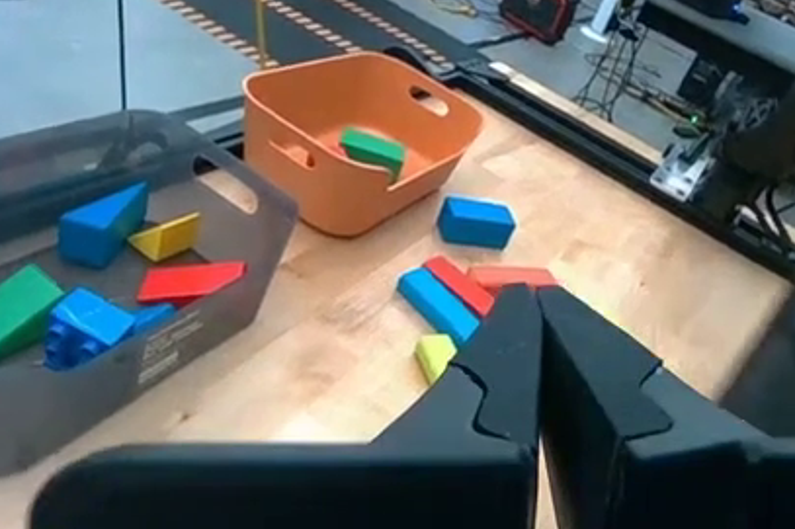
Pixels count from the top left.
Prompt: Camera distance of the small blue block seen at (100, 225)?
Response: Looks like 14.8 inches.

Prompt: would the small blue block seen at (100, 225) be more than 3 inches across
Response: no

Prompt: Please report the distance between the lens and the orange bin.
Response: Its depth is about 24.3 inches.

